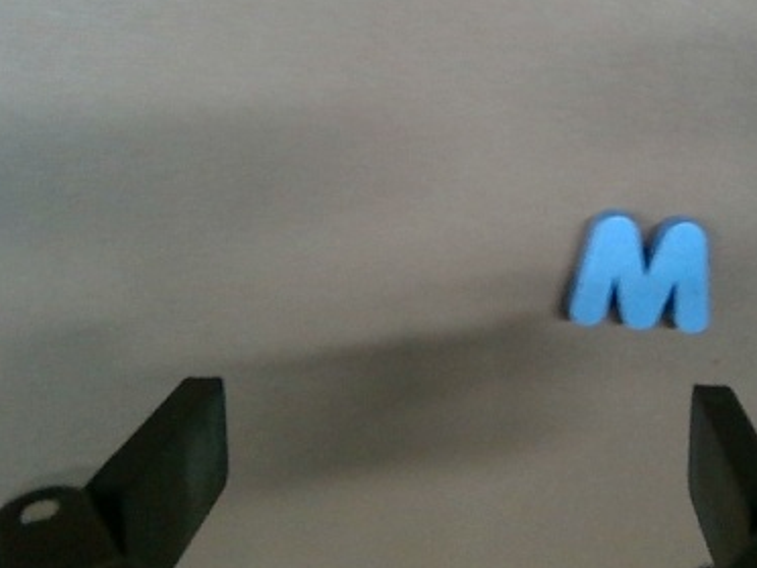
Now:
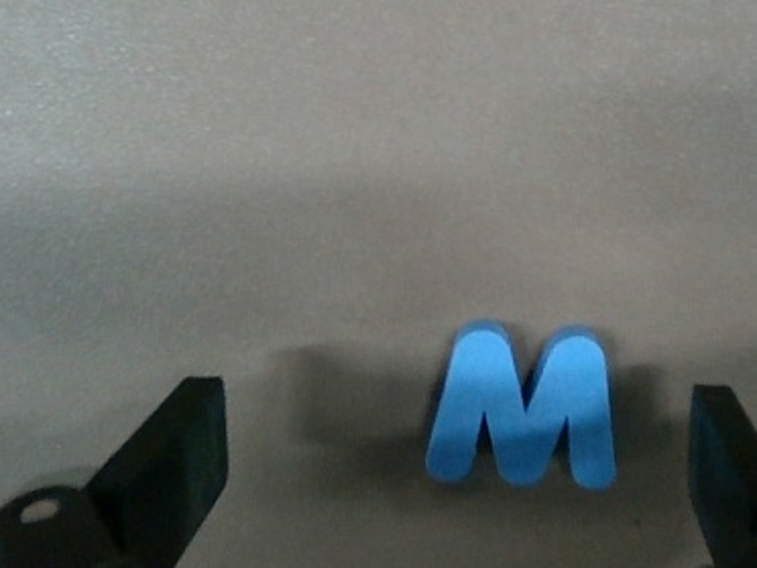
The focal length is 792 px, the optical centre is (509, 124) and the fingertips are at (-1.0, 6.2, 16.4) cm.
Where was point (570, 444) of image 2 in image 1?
[676, 301]
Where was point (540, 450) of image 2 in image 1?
[654, 305]
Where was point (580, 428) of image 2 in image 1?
[685, 290]
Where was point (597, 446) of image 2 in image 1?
[696, 303]
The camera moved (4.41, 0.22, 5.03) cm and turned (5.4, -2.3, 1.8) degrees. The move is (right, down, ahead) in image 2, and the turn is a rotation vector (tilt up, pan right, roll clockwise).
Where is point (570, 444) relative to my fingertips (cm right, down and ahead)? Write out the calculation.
Same point in image 1: (676, 301)
Lens distortion: small
With the camera's turn undone = (676, 301) rotated by (-5.4, 2.3, -1.8) degrees = (721, 377)
Shift in x = 721 - 570 = 151 px
Pixels from centre = 721 - 509 = 212 px
Depth = (focal length * move right - pixels from centre * move ahead) / shift = (792 * 4.41 - 212 * 5.03) / 151 = (3492.72 - 1066.36) / 151 = 2426.36 / 151 = 16.1 cm
Right of the camera = (x - centre x) * depth / focal length = (570 - 509) * 16.1 / 792 = 1.2 cm
Down from the camera = (y - centre y) * depth / focal length = (444 - 124) * 16.1 / 792 = 6.5 cm
From the fingertips = (right, down, depth) - fingertips = (1.2, 6.5, 16.1) - (-1.0, 6.2, 16.4) = (2.2, 0.3, -0.3) cm
Between the fingers? maybe
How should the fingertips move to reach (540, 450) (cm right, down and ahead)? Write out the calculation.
Same point in image 1: (654, 305)
Lens distortion: small
With the camera's turn undone = (654, 305) rotated by (-5.4, 2.3, -1.8) degrees = (698, 382)
Shift in x = 698 - 540 = 158 px
Pixels from centre = 698 - 509 = 189 px
Depth = (focal length * move right - pixels from centre * move ahead) / shift = (792 * 4.41 - 189 * 5.03) / 158 = (3492.72 - 950.67) / 158 = 2542.05 / 158 = 16.1 cm
Right of the camera = (x - centre x) * depth / focal length = (540 - 509) * 16.1 / 792 = 0.6 cm
Down from the camera = (y - centre y) * depth / focal length = (450 - 124) * 16.1 / 792 = 6.6 cm
From the fingertips = (right, down, depth) - fingertips = (0.6, 6.6, 16.1) - (-1.0, 6.2, 16.4) = (1.6, 0.4, -0.3) cm
Between the fingers? yes
